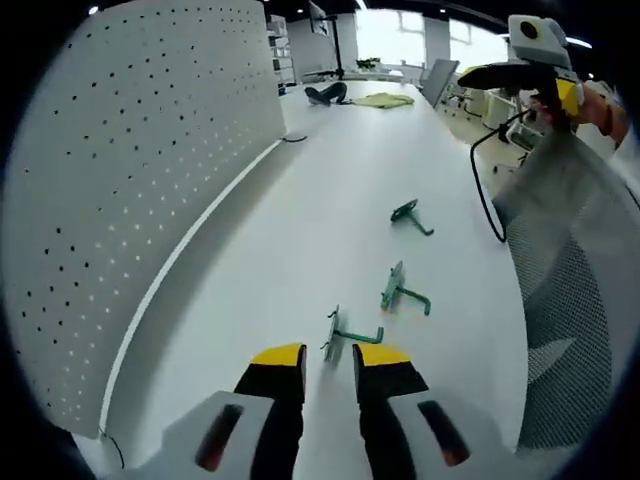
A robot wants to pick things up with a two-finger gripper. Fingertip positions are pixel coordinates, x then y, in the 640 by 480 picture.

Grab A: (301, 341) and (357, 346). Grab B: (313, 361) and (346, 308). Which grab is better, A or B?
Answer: A

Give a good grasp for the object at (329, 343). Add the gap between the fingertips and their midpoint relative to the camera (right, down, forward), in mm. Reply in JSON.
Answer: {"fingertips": [[312, 330], [348, 335]], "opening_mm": 30, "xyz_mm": [4, 71, 159]}

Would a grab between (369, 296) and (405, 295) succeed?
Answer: Yes

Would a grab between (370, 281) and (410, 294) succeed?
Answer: Yes

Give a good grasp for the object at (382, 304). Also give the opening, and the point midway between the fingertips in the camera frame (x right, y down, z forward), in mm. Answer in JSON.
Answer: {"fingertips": [[376, 275], [407, 287]], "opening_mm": 31, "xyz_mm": [60, 33, 181]}

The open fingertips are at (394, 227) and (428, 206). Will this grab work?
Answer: No

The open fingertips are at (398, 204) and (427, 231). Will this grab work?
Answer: Yes

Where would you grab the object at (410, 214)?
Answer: [[389, 209], [429, 219]]

